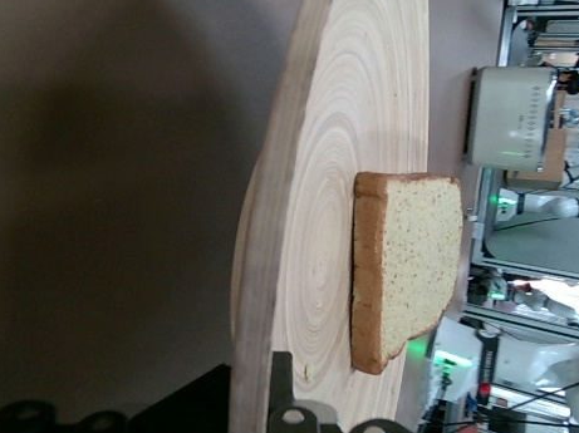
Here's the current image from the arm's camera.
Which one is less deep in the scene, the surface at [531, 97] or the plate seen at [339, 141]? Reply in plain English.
Looking at the surface at [531, 97] and the plate seen at [339, 141], the camera sits closer to the plate seen at [339, 141].
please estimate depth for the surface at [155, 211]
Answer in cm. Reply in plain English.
The camera depth at the surface at [155, 211] is 23.3 centimeters.
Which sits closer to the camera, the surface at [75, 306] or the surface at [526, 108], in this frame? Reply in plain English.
For the surface at [75, 306] versus the surface at [526, 108], closer to the camera is the surface at [75, 306].
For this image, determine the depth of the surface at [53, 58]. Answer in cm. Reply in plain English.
The image puts the surface at [53, 58] at a depth of 17.0 centimeters.
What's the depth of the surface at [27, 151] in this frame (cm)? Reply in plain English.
In camera coordinates, the surface at [27, 151] has a depth of 16.7 centimeters.
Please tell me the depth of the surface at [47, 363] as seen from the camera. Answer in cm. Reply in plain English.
Seen from the camera, the surface at [47, 363] lies at a depth of 19.0 centimeters.
